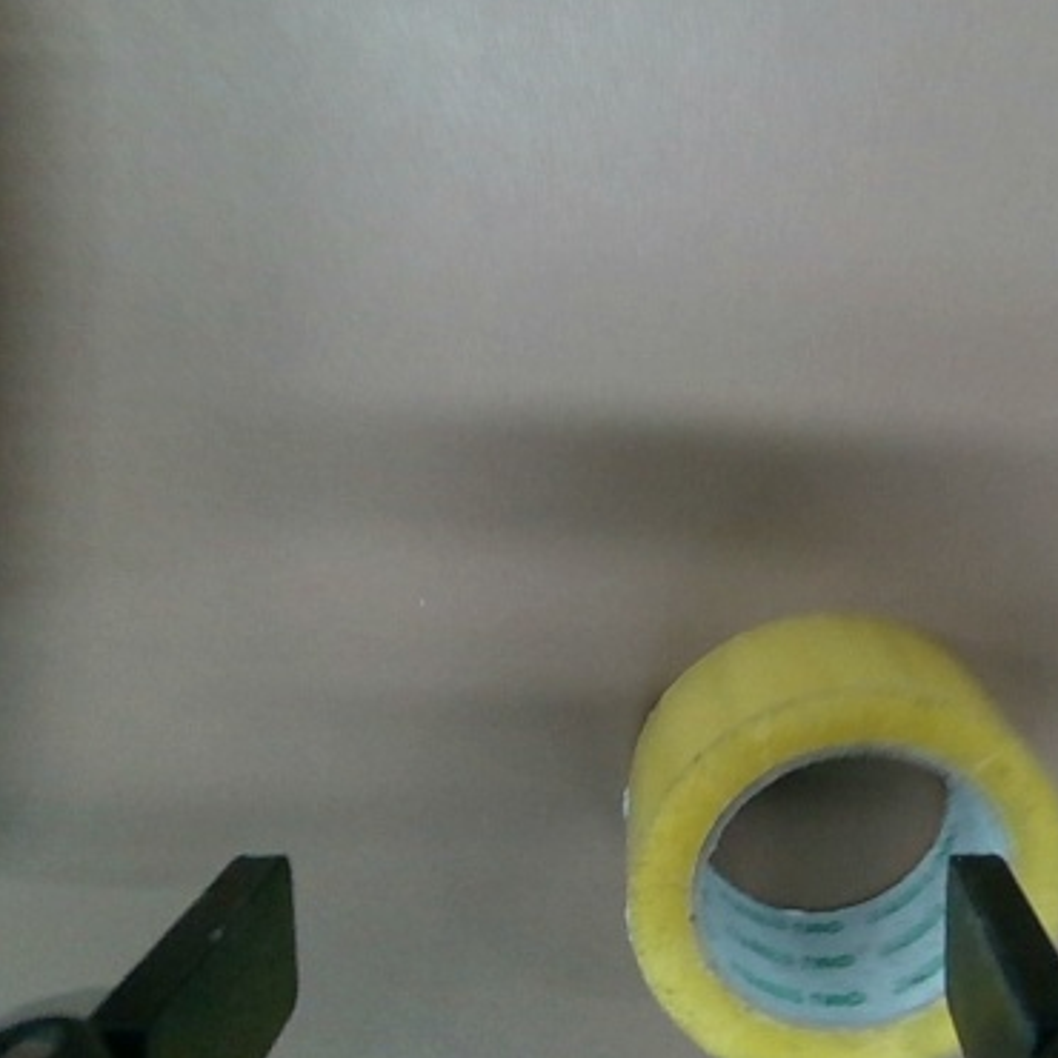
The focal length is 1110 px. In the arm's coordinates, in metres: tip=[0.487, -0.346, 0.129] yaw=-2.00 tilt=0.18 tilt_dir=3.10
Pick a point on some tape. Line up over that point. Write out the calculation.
Tape: at (793, 993)
Where the gripper would land: (617, 577)
Gap right in the picture: about 0.040 m
Gap up in the picture: about -0.100 m
Picture right, in the arm's axes = (cos(yaw), sin(yaw)) = (cos(-2.00), sin(-2.00)) = (-0.416, -0.909)
Picture up, in the arm's axes = (-sin(yaw), cos(yaw)) = (0.909, -0.416)
Move = gap right * picture right + gap up * picture up = 0.040 * (-0.416, -0.909) + (-0.100) * (0.909, -0.416) = (-0.108, 0.005) m
New position = tip + move = (0.487, -0.346) + (-0.108, 0.005) = (0.379, -0.341) m
Length of the move = sqrt((-0.108)^2 + 0.005^2) = 0.108 m
Already lined up (within 0.02 m)? 0.108 >= 0.02, so no
